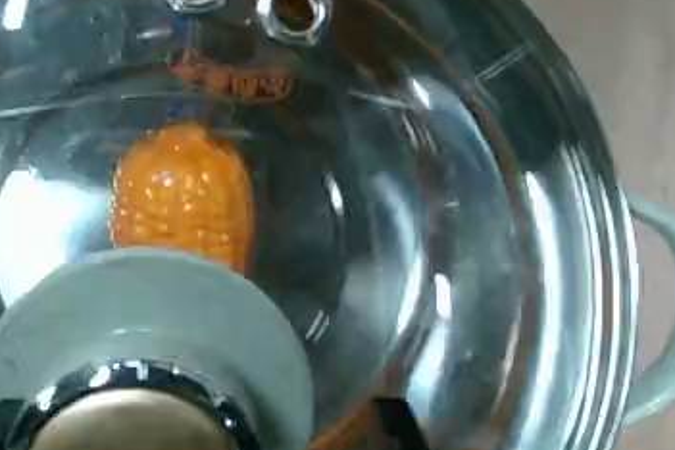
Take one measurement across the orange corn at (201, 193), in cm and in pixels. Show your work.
Physical span ≈ 3.9 cm
Edges: (116, 176), (252, 204)
Span in pixels = √((252 − 116)² + (204 − 176)²) = 139 px
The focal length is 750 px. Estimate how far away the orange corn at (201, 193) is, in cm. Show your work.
Depth = focal length × physical span / span in pixels = 750 × 3.9 / 139 = 21.0 cm
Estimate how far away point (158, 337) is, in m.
0.132
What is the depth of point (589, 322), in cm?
18.6
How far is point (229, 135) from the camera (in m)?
0.221
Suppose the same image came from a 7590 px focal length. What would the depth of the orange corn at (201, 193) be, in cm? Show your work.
Depth = focal length × physical span / span in pixels = 7590 × 3.9 / 139 = 213.0 cm
